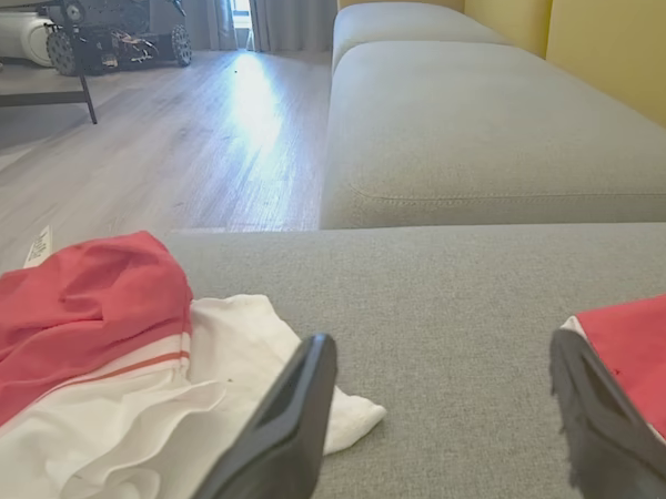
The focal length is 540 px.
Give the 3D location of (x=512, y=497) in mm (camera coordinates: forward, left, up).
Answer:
(219, -77, -109)

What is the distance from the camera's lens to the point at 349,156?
76.7 centimetres

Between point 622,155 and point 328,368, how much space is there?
0.713 metres

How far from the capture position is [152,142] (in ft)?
6.707

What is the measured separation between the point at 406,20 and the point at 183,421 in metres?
2.054

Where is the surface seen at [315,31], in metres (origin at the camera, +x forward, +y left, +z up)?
(3.736, 0.091, 1.411)

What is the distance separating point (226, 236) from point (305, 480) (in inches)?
16.76

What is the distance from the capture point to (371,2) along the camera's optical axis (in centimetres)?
284.5

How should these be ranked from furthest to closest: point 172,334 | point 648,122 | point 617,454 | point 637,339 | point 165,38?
point 165,38
point 648,122
point 172,334
point 637,339
point 617,454

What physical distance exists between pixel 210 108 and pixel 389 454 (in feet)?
7.820

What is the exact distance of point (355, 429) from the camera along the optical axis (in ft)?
0.837

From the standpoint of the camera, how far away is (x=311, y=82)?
286.6 centimetres

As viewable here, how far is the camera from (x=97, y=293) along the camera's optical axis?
0.308 meters

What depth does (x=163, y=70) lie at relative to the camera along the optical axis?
10.558ft

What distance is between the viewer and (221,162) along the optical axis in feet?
6.034

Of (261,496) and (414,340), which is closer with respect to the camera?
(261,496)

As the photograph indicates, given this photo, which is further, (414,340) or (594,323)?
(414,340)

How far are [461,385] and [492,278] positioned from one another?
0.121 metres

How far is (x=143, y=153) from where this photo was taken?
1.934m

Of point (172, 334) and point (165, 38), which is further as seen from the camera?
point (165, 38)

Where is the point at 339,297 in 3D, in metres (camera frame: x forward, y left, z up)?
(0.376, -0.005, -0.033)

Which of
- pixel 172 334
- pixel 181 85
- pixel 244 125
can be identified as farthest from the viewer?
pixel 181 85

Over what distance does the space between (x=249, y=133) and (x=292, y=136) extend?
0.515 ft
